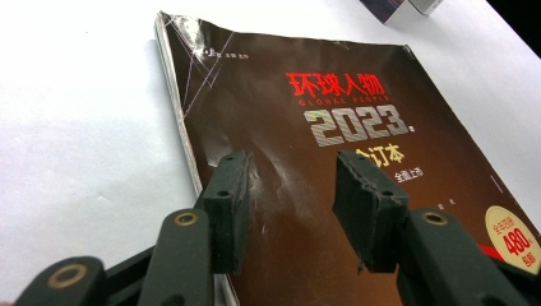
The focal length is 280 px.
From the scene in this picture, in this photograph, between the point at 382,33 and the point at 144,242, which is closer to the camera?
the point at 144,242

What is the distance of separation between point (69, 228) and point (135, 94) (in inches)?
2.43

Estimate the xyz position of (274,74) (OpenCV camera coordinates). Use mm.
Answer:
(3, -45, 158)

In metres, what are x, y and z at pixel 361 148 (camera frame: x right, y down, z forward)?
(0.052, -0.003, 0.158)

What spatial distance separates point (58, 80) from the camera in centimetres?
11.4

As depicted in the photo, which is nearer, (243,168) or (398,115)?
(243,168)

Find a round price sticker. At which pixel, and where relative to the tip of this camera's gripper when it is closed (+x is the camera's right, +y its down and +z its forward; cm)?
(514, 232), offset (14.7, 4.3, 6.2)

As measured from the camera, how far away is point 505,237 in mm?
170

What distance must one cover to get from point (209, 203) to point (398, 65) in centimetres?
21.0

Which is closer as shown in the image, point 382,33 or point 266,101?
point 266,101

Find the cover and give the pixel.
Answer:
[332, 158]

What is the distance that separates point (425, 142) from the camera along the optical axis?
186 millimetres

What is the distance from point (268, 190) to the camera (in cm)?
12.1

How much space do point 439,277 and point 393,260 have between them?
0.080ft

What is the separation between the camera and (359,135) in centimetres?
16.3

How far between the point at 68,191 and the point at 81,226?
0.013 m

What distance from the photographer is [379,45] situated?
0.226 metres

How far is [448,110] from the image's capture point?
0.726ft

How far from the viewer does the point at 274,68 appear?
16.1 cm
